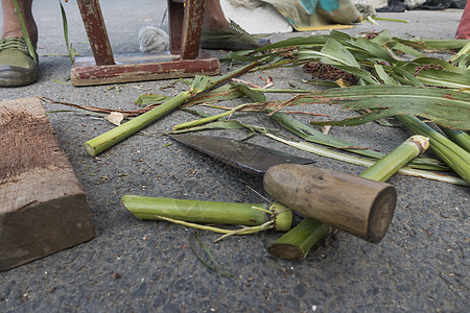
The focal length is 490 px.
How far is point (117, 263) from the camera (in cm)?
52.4
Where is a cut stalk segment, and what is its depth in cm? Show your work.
Pixel: (159, 112)
Endpoints: (86, 149), (257, 62)
Size in pixels = sqrt((257 - 86)**2 + (149 - 62)**2) = 192 px
Actual size ~ 28.8 cm
Distance from the camera = focal length * actual size / size in pixels = 490 * 28.8 / 192 = 73.5 cm
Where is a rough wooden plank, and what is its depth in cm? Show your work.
Pixel: (142, 69)
Endpoints: (70, 73), (219, 64)
Size in pixels = sqrt((219 - 70)**2 + (73 - 64)**2) = 149 px
Actual size ~ 30.1 cm
Distance from the camera = focal length * actual size / size in pixels = 490 * 30.1 / 149 = 99.0 cm
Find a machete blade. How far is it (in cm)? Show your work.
Pixel: (239, 152)
Endpoints: (169, 136), (313, 162)
Size in pixels = sqrt((313 - 169)**2 + (162 - 136)**2) = 146 px
Actual size ~ 18.6 cm
Distance from the camera = focal length * actual size / size in pixels = 490 * 18.6 / 146 = 62.4 cm
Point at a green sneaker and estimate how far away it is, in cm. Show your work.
Pixel: (230, 39)
Endpoints: (201, 38), (268, 41)
Size in pixels = sqrt((268 - 201)**2 + (41 - 38)**2) = 67 px
Actual size ~ 17.4 cm
Distance from the camera = focal length * actual size / size in pixels = 490 * 17.4 / 67 = 127.3 cm
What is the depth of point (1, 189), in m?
0.518
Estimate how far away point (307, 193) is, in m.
0.481
